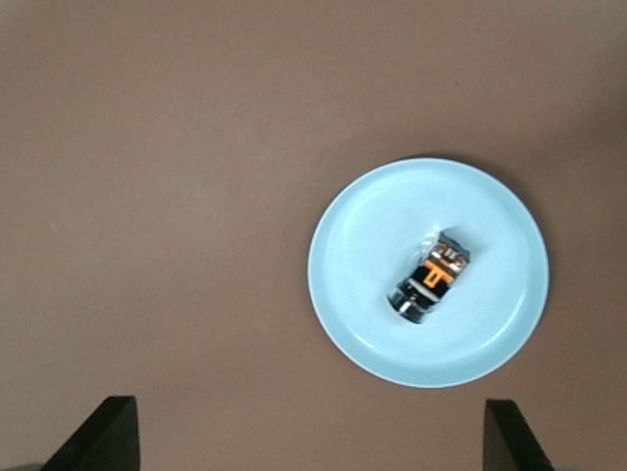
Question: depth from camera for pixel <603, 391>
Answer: The camera is 0.466 m from pixel <603, 391>.

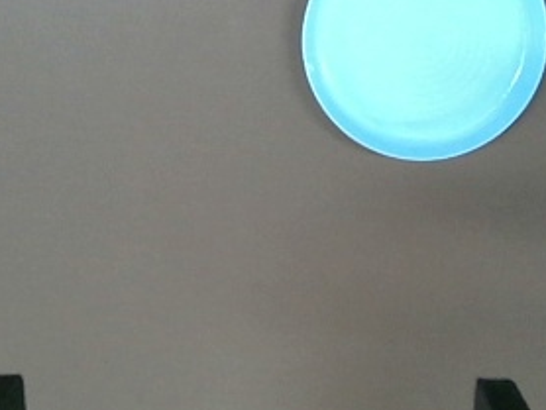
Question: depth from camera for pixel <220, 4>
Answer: The camera is 0.589 m from pixel <220, 4>.

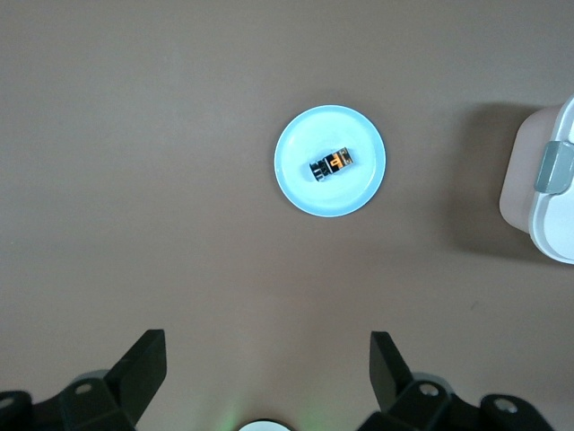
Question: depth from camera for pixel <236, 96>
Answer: The camera is 0.590 m from pixel <236, 96>.

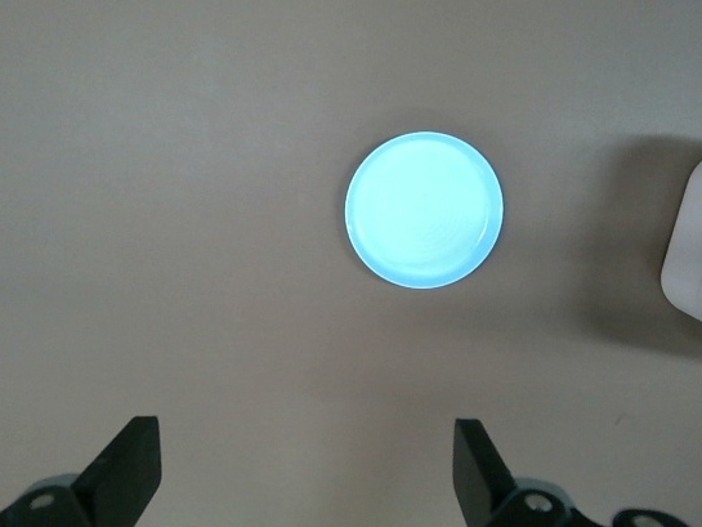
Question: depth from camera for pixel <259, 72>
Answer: The camera is 0.589 m from pixel <259, 72>.

